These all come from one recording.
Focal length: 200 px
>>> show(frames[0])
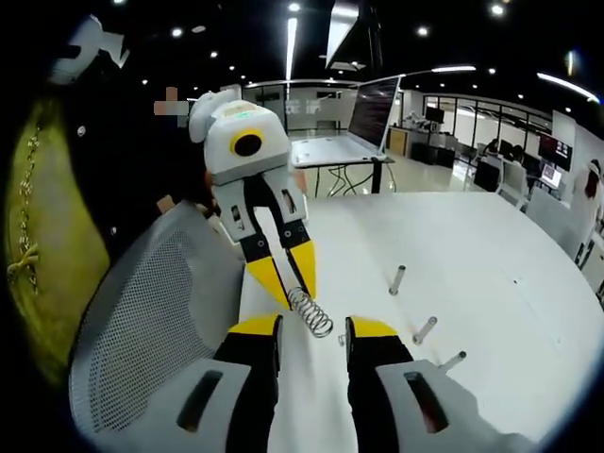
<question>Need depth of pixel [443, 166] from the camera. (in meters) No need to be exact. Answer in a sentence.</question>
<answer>In camera coordinates, pixel [443, 166] has a depth of 4.0 metres.</answer>
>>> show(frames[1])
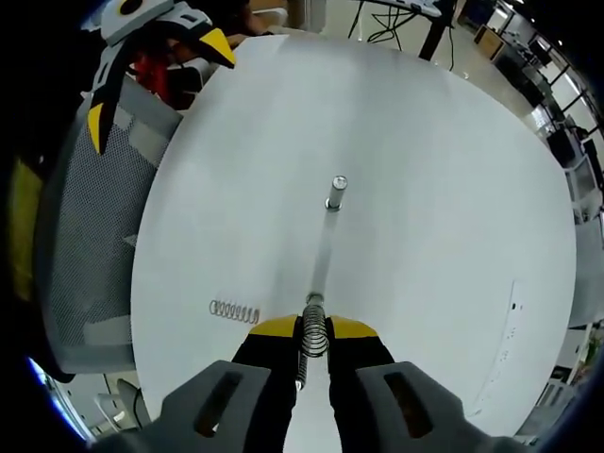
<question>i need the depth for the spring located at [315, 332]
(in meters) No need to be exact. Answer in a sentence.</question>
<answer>In camera coordinates, the spring located at [315, 332] has a depth of 0.1 metres.</answer>
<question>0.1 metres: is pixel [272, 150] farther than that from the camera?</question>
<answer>yep</answer>
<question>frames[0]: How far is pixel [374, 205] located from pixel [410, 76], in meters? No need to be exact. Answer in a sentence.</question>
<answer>The direct distance between pixel [374, 205] and pixel [410, 76] works out to 6.1 metres.</answer>
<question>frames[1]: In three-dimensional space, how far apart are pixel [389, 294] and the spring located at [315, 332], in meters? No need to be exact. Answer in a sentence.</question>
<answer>Pixel [389, 294] and the spring located at [315, 332] sit about 0.1 metres from each other.</answer>
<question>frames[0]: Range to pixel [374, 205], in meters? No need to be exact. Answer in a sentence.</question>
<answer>The depth of pixel [374, 205] is 0.6 metres.</answer>
